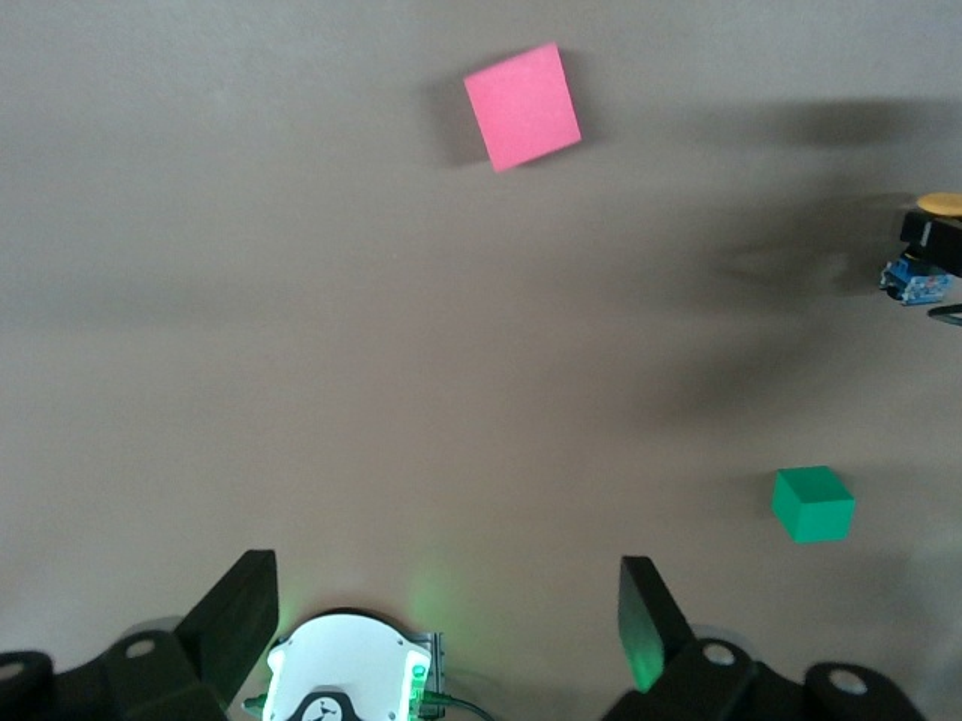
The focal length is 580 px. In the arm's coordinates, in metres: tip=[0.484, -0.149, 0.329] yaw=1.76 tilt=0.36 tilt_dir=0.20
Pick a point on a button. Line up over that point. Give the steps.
Button: at (940, 206)
Going straight down, the gripper lands at: (468, 264)
Offset right in the image ≈ 0.328 m
Offset up in the image ≈ 0.049 m
Image right, in the arm's axes = (cos(yaw), sin(yaw)) = (cos(1.76), sin(1.76)) = (-0.188, 0.982)
Image up, in the arm's axes = (-sin(yaw), cos(yaw)) = (-0.982, -0.188)
Move = offset right × image right + offset up × image up = 0.328 × (-0.188, 0.982) + 0.049 × (-0.982, -0.188) = (-0.110, 0.313) m
Target = tip + move = (0.484, -0.149) + (-0.110, 0.313) = (0.374, 0.164) m
Length of the move = √((-0.110)² + 0.313²) = 0.332 m
Lined up before the move (within 0.02 m)? 0.332 ≥ 0.02, so no
